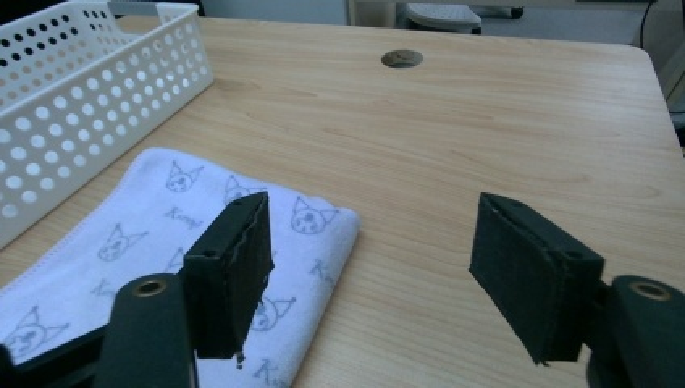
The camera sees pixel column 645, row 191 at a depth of 9 in.
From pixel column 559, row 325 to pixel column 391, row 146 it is 9 in.
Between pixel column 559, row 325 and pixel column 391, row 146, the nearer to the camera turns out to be pixel column 559, row 325.
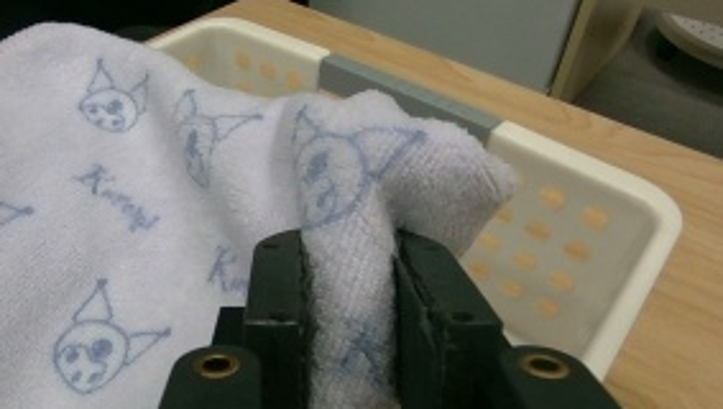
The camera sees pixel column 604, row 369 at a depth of 5 in.
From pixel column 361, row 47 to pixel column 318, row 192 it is 13 in.
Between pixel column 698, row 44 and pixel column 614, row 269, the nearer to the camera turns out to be pixel column 614, row 269.
